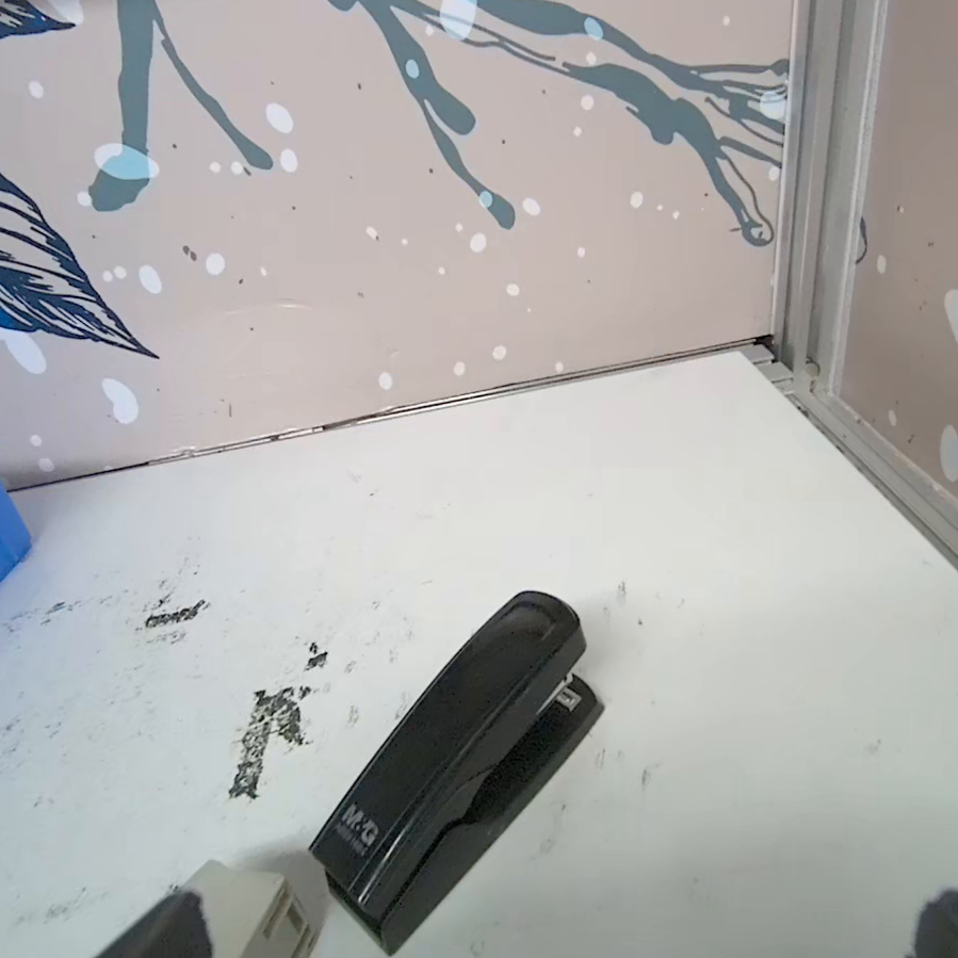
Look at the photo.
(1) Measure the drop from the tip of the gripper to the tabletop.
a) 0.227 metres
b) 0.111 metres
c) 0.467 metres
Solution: b
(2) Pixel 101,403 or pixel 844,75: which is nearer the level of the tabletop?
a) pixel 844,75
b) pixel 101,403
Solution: b
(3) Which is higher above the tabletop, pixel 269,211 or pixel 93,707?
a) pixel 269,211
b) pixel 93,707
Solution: a
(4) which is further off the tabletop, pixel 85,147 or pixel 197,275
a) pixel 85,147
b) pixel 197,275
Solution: a
